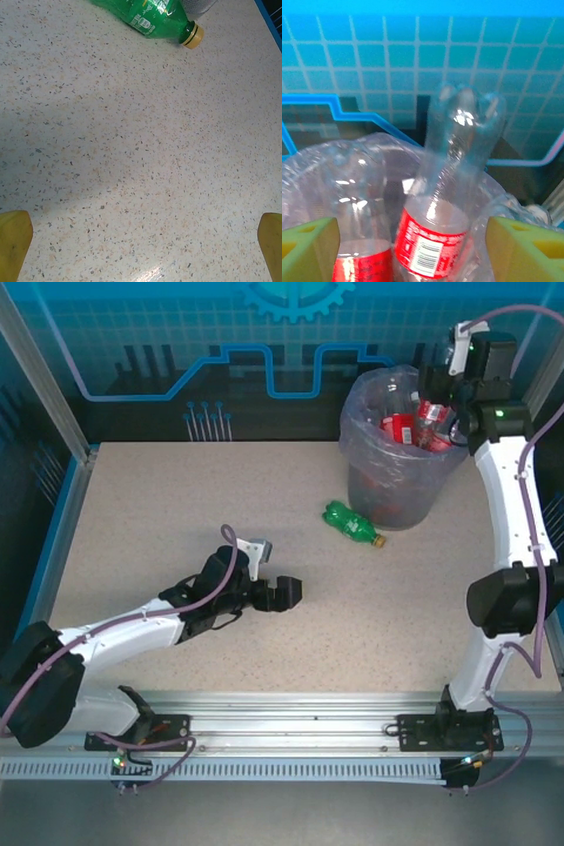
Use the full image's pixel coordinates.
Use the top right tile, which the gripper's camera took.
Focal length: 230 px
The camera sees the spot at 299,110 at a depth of 341 mm.
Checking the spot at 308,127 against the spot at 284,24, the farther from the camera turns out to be the spot at 308,127.
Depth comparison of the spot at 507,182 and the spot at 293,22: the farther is the spot at 507,182.
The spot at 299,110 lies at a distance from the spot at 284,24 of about 127 mm.
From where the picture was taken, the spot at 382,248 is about 217 mm away.
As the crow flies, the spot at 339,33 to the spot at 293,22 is 52 mm.
